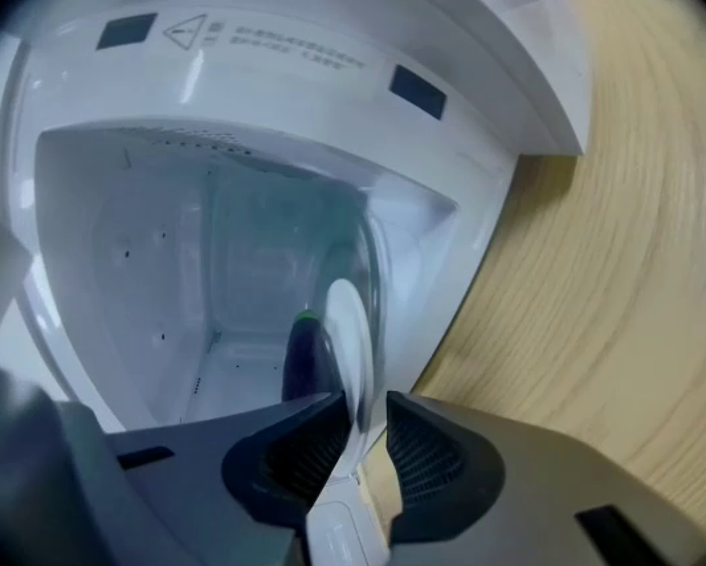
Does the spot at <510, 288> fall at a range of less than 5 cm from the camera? no
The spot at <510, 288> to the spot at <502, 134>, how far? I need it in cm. about 8.0 cm
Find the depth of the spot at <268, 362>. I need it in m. about 0.326 m
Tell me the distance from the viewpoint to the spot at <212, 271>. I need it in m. about 0.282 m
